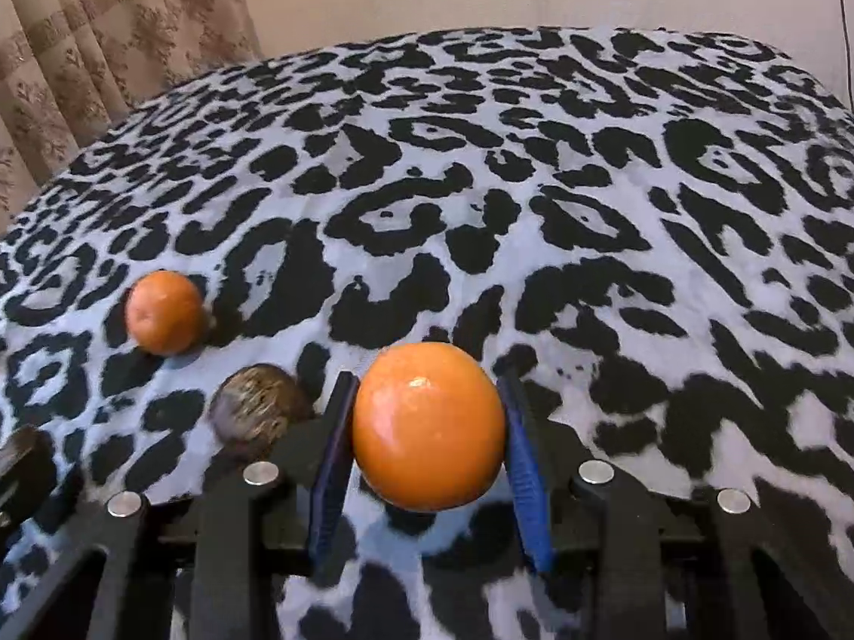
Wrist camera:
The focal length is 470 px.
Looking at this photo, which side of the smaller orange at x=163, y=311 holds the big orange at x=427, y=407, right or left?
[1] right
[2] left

1

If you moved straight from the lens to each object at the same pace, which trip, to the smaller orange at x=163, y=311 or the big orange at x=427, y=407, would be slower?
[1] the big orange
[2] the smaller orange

2

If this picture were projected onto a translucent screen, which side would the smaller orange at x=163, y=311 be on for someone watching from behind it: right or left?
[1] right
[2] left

1

